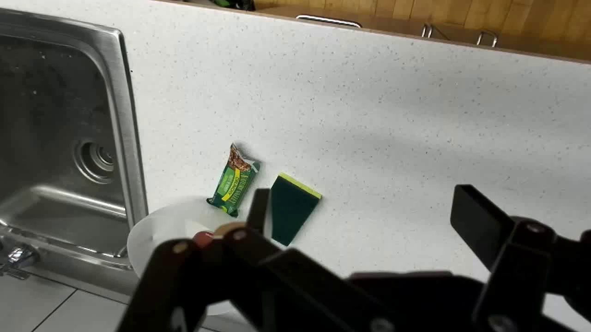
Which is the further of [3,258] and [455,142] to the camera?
[3,258]

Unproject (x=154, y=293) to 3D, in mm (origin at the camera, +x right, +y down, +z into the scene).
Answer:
(-38, 34, 88)

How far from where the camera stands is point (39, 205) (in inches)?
30.99

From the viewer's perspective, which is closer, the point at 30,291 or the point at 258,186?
the point at 258,186

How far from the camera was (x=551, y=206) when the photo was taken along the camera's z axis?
0.428 meters

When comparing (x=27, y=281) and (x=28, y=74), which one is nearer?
(x=28, y=74)

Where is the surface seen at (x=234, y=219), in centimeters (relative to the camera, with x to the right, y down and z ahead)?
(-10.2, 9.2, 53.7)

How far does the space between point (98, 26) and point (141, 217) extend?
32.4 cm

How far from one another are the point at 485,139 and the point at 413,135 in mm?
84

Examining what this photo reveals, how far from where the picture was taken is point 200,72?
460 millimetres

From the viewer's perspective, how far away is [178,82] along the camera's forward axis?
18.65 inches

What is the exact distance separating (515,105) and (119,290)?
0.807 m

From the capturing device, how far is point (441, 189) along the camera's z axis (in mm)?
453

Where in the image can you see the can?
[203, 239]

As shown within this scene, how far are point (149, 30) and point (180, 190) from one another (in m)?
0.251

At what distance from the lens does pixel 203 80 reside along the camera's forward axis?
1.520ft

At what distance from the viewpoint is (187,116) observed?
0.495 meters

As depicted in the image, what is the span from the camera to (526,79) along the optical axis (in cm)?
37.1
